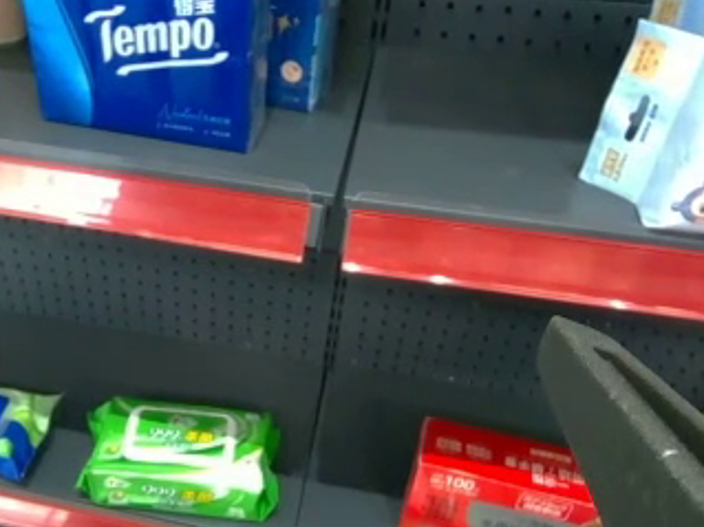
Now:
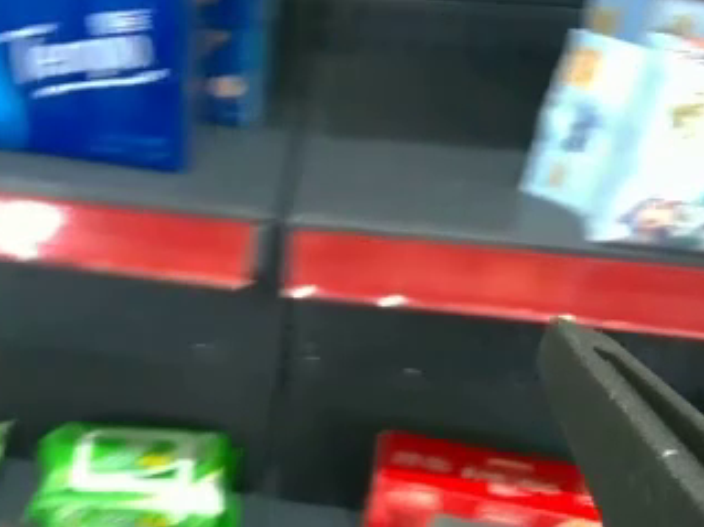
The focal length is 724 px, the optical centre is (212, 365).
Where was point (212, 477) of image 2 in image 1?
[255, 455]
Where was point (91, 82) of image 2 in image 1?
[163, 63]
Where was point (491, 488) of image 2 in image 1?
[532, 478]
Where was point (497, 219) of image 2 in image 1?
[550, 204]
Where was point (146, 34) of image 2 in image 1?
[211, 17]
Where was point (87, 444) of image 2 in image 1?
[134, 417]
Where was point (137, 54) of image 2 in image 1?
[206, 36]
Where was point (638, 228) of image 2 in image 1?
[693, 216]
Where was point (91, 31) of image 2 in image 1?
[173, 14]
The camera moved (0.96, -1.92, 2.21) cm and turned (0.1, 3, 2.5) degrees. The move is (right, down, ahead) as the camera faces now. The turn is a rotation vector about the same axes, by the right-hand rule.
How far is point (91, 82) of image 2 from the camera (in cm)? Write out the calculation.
Same point in image 1: (163, 63)
Lens distortion: small
Corrected for the turn = (163, 63) rotated by (-0.1, -3, -2.5) degrees = (112, 66)
Shift in x = 112 − 91 = 21 px
Pixels from centre = 112 − 212 = -100 px
Depth = (focal length × move right − pixels from centre × move ahead) / shift = (724 × 0.96 − (-100) × 2.21) / 21 = (695.04 − (-221)) / 21 = 916.04 / 21 = 43.6 cm
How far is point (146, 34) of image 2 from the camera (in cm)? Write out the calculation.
Same point in image 1: (211, 17)
Lens distortion: small
Corrected for the turn = (211, 17) rotated by (-0.1, -3, -2.5) degrees = (158, 19)
Shift in y = 19 − 34 = -15 px
Pixels from centre = 19 − 365 = -346 px
Depth = (focal length × move down − pixels from centre × move ahead) / shift = (724 × (-1.92) − (-346) × 2.21) / (-15) = (-1390.08 − (-764.66)) / (-15) = -625.42 / (-15) = 41.7 cm
